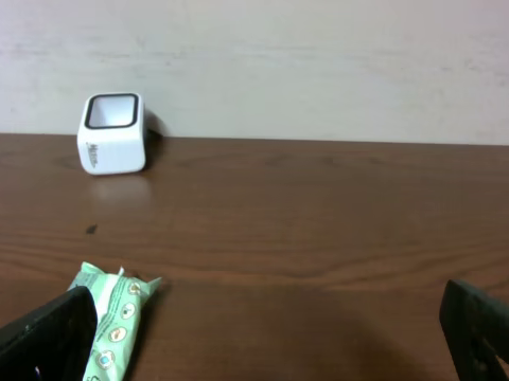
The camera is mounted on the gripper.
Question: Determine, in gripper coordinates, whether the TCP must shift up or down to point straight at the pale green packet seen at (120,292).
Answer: The gripper should go down.

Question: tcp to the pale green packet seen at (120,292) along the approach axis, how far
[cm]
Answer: It's 13.4 centimetres.

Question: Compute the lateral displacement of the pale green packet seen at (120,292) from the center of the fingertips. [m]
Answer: 0.110 metres to the left, approximately.

